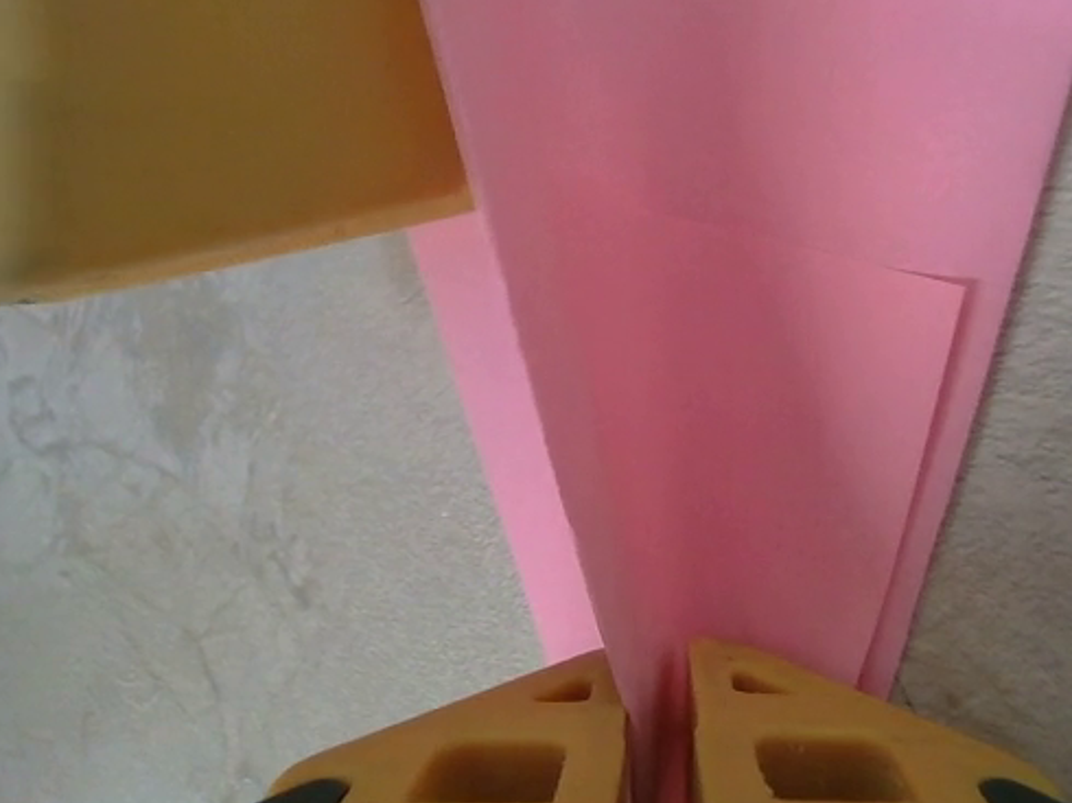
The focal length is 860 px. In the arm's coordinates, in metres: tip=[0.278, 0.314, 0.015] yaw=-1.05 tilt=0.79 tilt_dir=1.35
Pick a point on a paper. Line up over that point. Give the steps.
Paper: pixel (777, 289)
Spot straight below the gripper: (666, 681)
Offset right in the image ≈ 0.014 m
Offset up in the image ≈ 0.042 m
Image right, in the arm's axes = (cos(yaw), sin(yaw)) = (cos(-1.05), sin(-1.05)) = (0.498, -0.867)
Image up, in the arm's axes = (-sin(yaw), cos(yaw)) = (0.867, 0.498)
Move = offset right × image right + offset up × image up = 0.014 × (0.498, -0.867) + 0.042 × (0.867, 0.498) = (0.043, 0.009) m
Goal = tip + move = (0.278, 0.314) + (0.043, 0.009) = (0.321, 0.323) m
Length of the move = √(0.043² + 0.009²) = 0.044 m
Lined up before moving (within 0.02 m)? 0.044 ≥ 0.02, so no
